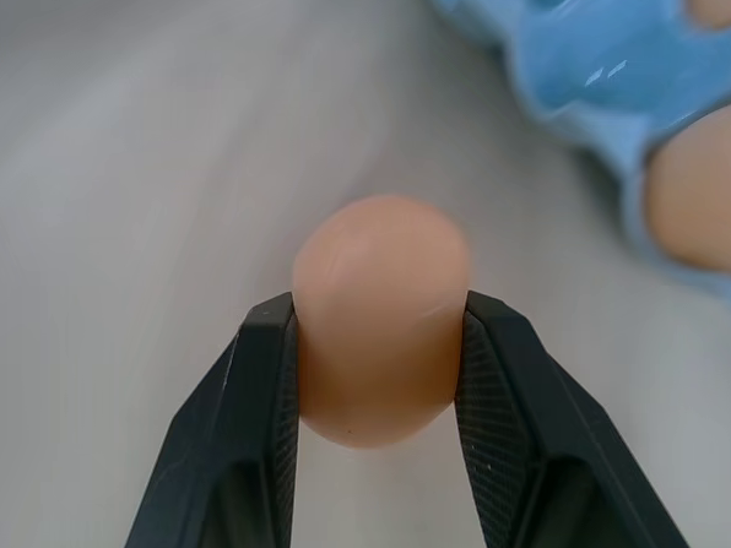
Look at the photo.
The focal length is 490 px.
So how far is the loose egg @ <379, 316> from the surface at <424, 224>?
1.9cm

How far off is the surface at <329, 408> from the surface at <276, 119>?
11.1cm

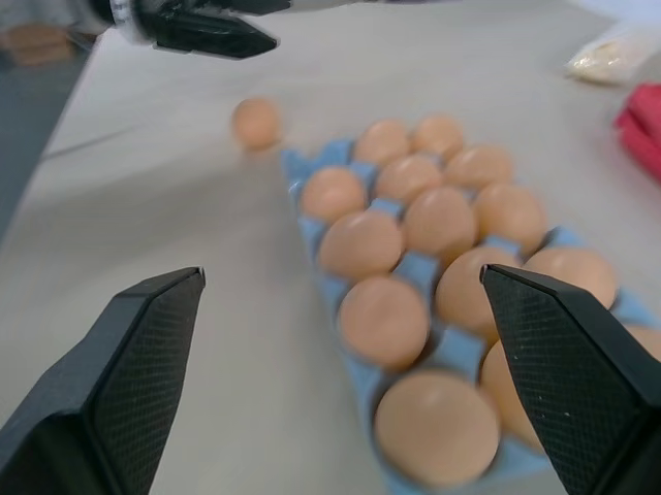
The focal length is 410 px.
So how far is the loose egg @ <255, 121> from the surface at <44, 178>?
18.5cm

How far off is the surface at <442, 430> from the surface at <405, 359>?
3.5cm

